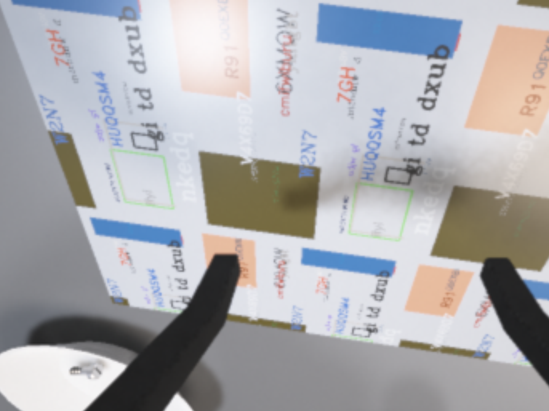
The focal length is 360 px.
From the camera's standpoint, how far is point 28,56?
0.164 m

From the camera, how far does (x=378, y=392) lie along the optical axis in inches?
10.31

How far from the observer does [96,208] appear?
21.0 centimetres

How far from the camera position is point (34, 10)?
15.1 centimetres

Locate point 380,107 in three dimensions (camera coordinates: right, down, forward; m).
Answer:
(0.044, -0.040, 0.137)

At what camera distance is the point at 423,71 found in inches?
4.90

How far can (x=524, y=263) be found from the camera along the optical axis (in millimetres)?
164

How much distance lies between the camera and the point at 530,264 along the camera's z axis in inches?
6.43

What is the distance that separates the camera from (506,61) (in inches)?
4.51
